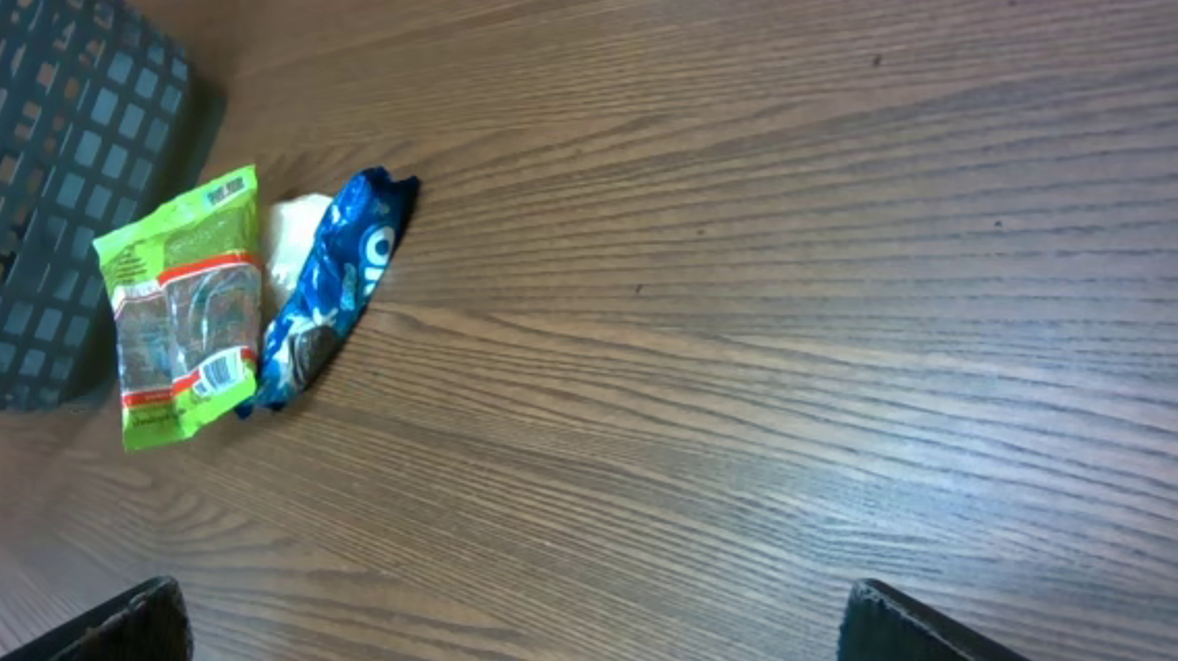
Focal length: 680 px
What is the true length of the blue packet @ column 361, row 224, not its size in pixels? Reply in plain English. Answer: Measured end to end, the blue packet @ column 361, row 224 is approximately 171 millimetres.
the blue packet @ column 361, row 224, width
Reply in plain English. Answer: From the image, the width of the blue packet @ column 361, row 224 is estimated at 44 millimetres.
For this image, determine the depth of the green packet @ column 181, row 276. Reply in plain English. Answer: The range from the camera to the green packet @ column 181, row 276 is 462 millimetres.
